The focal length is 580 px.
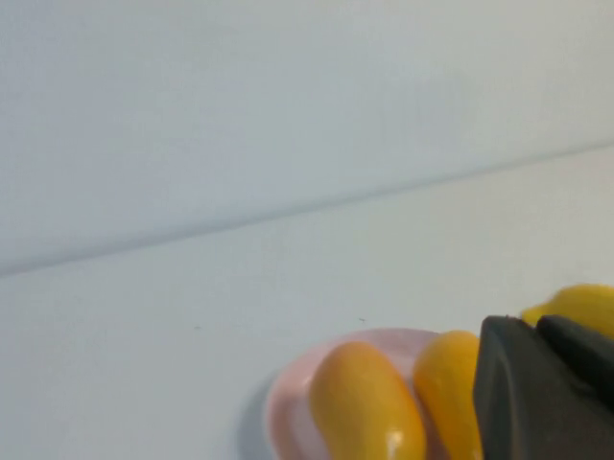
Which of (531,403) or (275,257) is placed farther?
(275,257)

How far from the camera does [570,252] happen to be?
2.078 ft

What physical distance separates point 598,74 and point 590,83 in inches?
0.66

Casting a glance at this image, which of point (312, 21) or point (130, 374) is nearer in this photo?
point (130, 374)

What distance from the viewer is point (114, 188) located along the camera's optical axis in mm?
613

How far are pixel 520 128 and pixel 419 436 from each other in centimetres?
58.6

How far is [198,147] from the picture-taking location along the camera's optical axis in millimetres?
627

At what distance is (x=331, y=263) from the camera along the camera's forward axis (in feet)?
2.112

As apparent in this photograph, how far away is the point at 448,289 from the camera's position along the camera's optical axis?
0.582 meters

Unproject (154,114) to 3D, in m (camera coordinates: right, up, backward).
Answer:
(-0.150, 0.130, -0.592)

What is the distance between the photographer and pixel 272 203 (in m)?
0.698

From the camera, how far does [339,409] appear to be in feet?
1.146

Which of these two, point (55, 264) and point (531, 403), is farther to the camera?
point (55, 264)

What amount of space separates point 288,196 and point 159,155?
16.3 centimetres

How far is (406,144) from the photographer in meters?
0.741

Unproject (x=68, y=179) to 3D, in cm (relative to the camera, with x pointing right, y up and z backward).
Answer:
(-23.7, 6.4, -59.2)

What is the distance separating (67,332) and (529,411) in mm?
546
